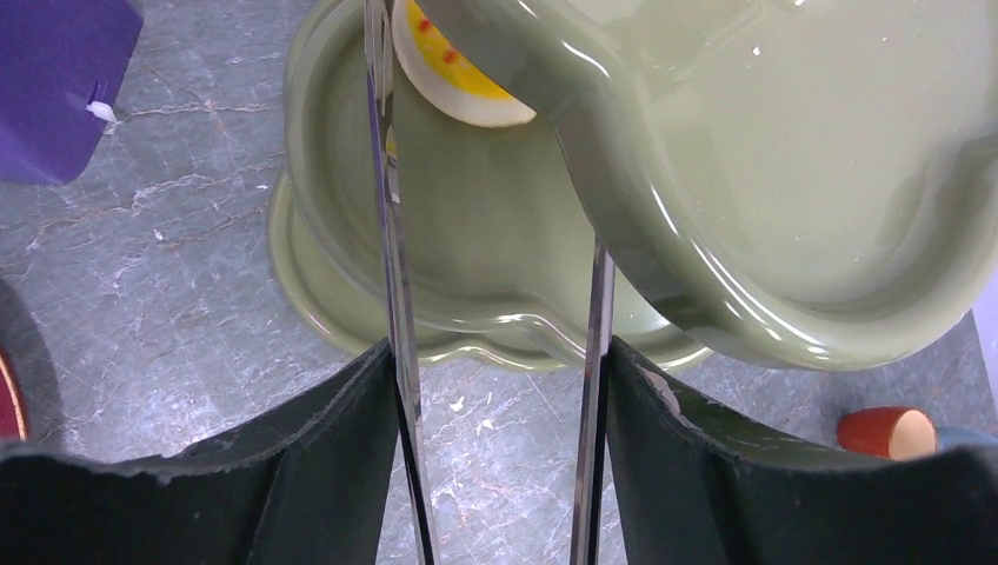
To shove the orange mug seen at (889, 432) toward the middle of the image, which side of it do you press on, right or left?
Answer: right
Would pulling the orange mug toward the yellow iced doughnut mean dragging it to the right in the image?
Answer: no
